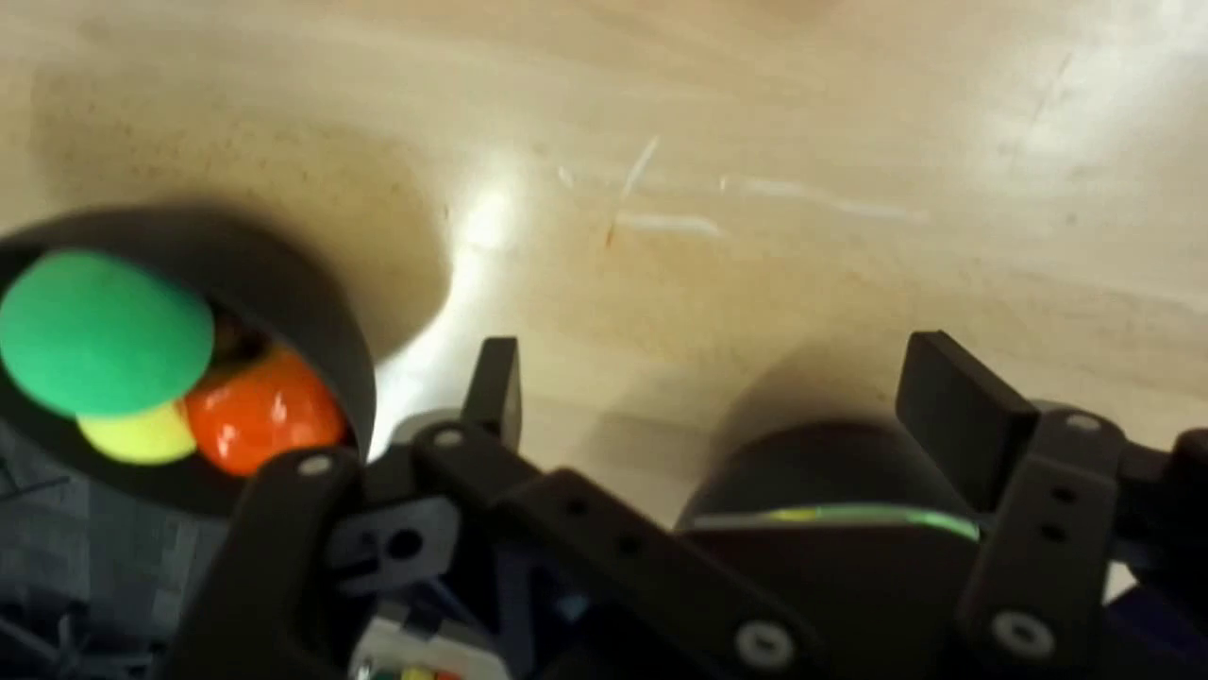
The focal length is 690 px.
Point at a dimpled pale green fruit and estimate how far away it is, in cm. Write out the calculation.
Location: (107, 331)
Endpoints: (106, 255), (106, 416)
Apparent size = 416 − 255 = 161 px
Physical size ≈ 5.8 cm
Depth = focal length × physical size / apparent size = 690 × 5.8 / 161 = 24.9 cm
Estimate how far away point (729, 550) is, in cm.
9.0
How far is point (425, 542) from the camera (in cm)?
10.4
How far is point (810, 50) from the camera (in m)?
0.219
